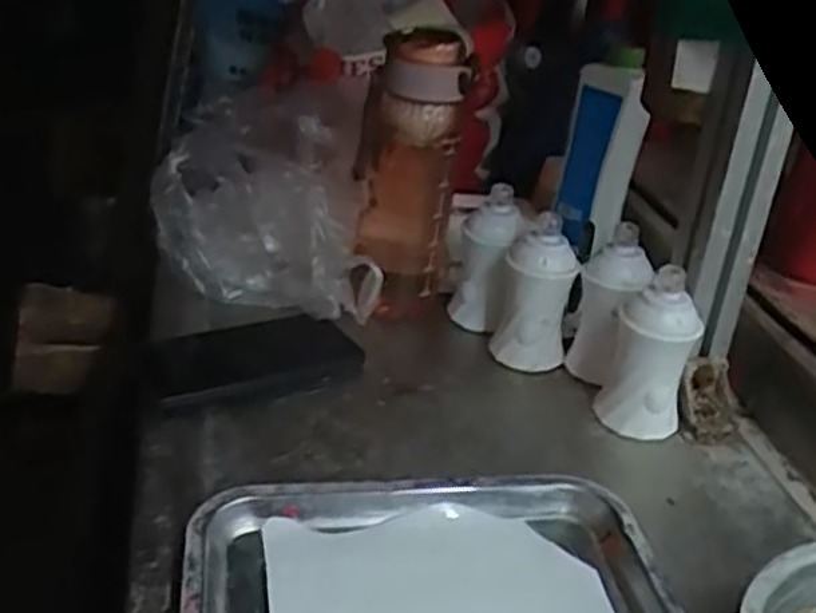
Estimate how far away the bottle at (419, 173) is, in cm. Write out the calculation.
Edges: (426, 29), (382, 318)
True span ≈ 23.3 cm
Span in the image = √((426 - 382)² + (318 - 29)²) = 292 px
Focal length ≈ 870 px
Depth = focal length · true span / span in the image = 870 · 23.3 / 292 = 69.4 cm
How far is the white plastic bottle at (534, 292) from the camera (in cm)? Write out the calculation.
Edges: (553, 212), (522, 371)
True span ≈ 12.6 cm
Span in the image = √((553 - 522)² + (371 - 212)²) = 162 px
Depth = focal length · true span / span in the image = 870 · 12.6 / 162 = 67.7 cm
